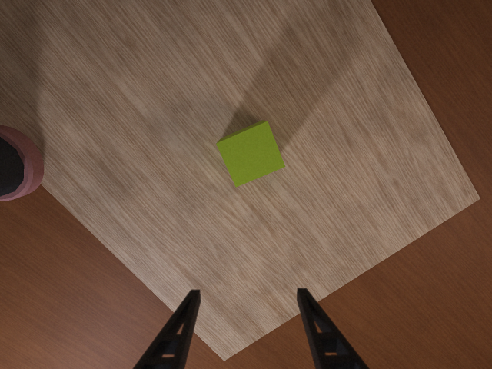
planar TCP move to the block (centimetres; positive means right and up):
(0.4, 4.1)
left or right from the jaws to the spot at column 74, row 101:
left
tool tip to the spot at column 146, row 253 (centimetres):
28.0
wrist-cam TCP alignment to the spot at column 474, row 81 (centimetres; count right and up as positive):
(26.9, 11.7)
fingertip plane to the block (centimetres):
16.1
the spot at column 74, row 101 along-axis offset from the jaw tips (centimetres):
21.7
fingers-to-spot at column 74, row 101 vertical offset, gripper frame (centimetres; positive means up):
9.4
